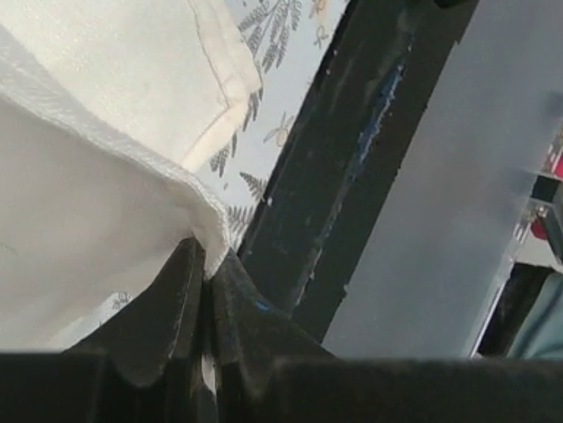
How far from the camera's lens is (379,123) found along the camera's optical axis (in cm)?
34.4

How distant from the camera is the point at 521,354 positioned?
0.953 metres

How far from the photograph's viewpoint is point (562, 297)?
38.78 inches

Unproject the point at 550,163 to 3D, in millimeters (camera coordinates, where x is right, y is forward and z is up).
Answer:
(331, 750, 61)

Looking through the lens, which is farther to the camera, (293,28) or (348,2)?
(348,2)

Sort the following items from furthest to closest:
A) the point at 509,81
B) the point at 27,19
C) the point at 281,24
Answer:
the point at 509,81 → the point at 281,24 → the point at 27,19

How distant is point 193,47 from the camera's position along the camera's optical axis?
0.201 m

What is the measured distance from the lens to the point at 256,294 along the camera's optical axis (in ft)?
0.346

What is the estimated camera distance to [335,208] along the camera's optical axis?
33.6cm

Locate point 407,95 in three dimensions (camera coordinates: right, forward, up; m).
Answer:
(0.076, 0.361, 0.071)

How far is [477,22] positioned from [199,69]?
0.279m

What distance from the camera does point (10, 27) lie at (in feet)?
0.478

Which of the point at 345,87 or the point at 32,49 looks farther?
the point at 345,87

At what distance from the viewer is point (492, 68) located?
468 mm

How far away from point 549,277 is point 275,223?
33.46 inches

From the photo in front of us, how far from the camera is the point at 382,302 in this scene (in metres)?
0.444

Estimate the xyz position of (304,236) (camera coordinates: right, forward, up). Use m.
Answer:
(0.012, 0.319, -0.013)

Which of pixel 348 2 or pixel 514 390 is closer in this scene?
pixel 514 390

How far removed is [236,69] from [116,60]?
0.057 metres

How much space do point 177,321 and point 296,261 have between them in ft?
0.759

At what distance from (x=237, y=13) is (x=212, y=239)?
117mm

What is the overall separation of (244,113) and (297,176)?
0.225 feet

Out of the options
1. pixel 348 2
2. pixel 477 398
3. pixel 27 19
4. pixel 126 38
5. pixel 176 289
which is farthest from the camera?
pixel 348 2
